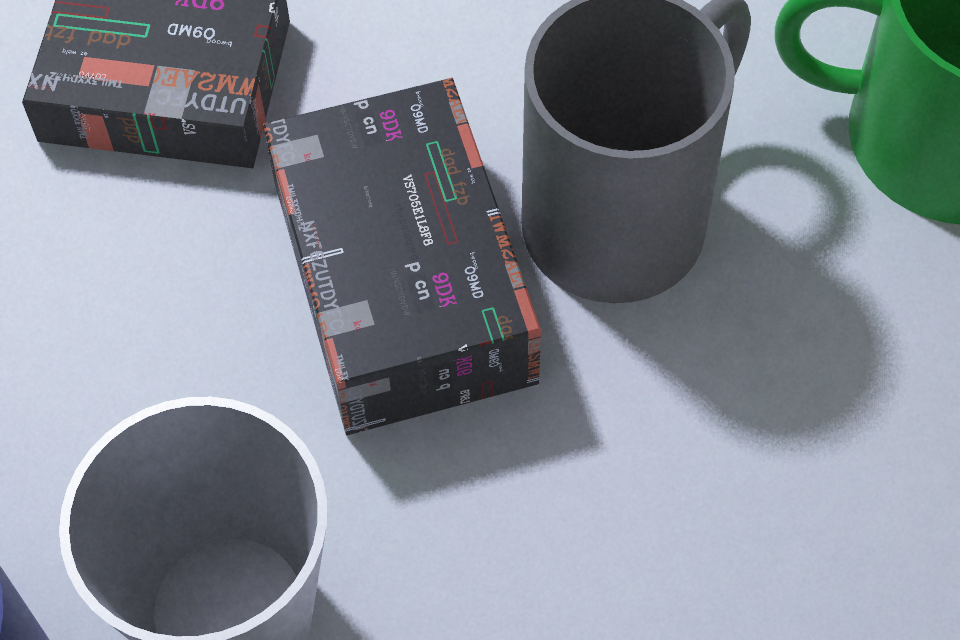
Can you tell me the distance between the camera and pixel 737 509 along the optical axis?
0.67m

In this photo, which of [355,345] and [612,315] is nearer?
[355,345]

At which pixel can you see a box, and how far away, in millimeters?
[403,256], 670 millimeters

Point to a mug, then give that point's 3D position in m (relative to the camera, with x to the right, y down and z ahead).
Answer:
[627, 103], at (0.057, -0.084, 0.713)

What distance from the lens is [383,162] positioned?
2.262 ft

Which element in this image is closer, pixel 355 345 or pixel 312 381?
pixel 355 345

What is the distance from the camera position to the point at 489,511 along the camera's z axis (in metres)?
0.67

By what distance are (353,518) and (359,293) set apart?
0.268 feet

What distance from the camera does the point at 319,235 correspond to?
2.213ft

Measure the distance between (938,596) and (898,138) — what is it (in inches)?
6.82

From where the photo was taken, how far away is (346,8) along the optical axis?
0.78 m

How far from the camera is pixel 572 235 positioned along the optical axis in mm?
676

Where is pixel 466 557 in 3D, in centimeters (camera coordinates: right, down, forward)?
(-0.5, 8.5, 66.2)

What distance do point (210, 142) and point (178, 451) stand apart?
0.533ft

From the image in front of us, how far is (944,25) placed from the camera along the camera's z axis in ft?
2.46

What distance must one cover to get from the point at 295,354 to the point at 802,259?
20.0 centimetres

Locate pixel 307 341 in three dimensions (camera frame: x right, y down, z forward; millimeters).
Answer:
(-66, 8, 704)

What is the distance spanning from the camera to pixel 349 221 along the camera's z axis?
677 millimetres
